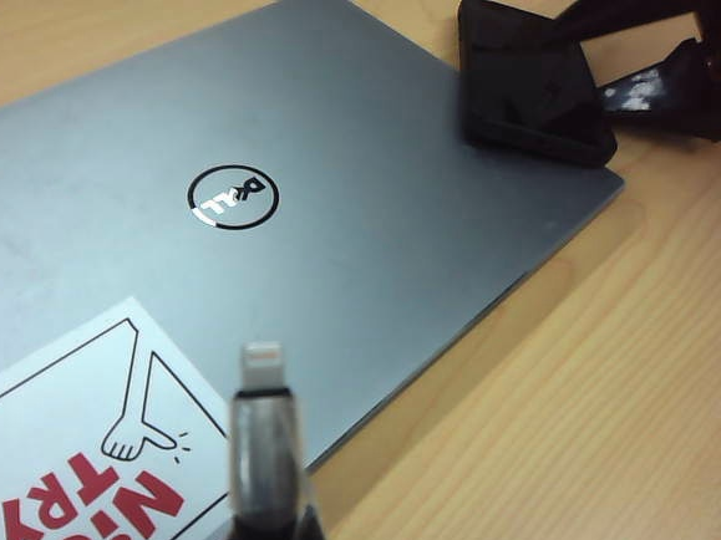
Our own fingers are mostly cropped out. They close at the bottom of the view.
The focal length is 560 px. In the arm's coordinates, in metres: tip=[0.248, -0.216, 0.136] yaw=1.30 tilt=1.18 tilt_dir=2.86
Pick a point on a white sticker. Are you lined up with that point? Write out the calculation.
White sticker: at (77, 469)
Where the gripper would land, going straight down: (277, 526)
Offset right in the picture: about -0.069 m
Offset up in the picture: about 0.040 m
Picture right, in the arm's axes = (cos(yaw), sin(yaw)) = (cos(1.30), sin(1.30)) = (0.267, 0.964)
Picture up, in the arm's axes = (-sin(yaw), cos(yaw)) = (-0.964, 0.267)
Move = offset right * picture right + offset up * picture up = -0.069 * (0.267, 0.964) + 0.040 * (-0.964, 0.267) = (-0.057, -0.056) m
Target = tip + move = (0.248, -0.216) + (-0.057, -0.056) = (0.191, -0.272) m
Distance to move = sqrt((-0.057)^2 + (-0.056)^2) = 0.080 m
Lined up (within 0.02 m)? 0.080 >= 0.02, so no
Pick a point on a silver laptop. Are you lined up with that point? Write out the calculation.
Silver laptop: at (268, 177)
Where the gripper would land, going straight down: (277, 526)
Offset right in the picture: about -0.021 m
Offset up in the picture: about 0.180 m
Picture right, in the arm's axes = (cos(yaw), sin(yaw)) = (cos(1.30), sin(1.30)) = (0.267, 0.964)
Picture up, in the arm's axes = (-sin(yaw), cos(yaw)) = (-0.964, 0.267)
Move = offset right * picture right + offset up * picture up = -0.021 * (0.267, 0.964) + 0.180 * (-0.964, 0.267) = (-0.179, 0.028) m
Target = tip + move = (0.248, -0.216) + (-0.179, 0.028) = (0.069, -0.188) m
Distance to move = sqrt((-0.179)^2 + 0.028^2) = 0.181 m
Lined up (within 0.02 m)? 0.181 >= 0.02, so no
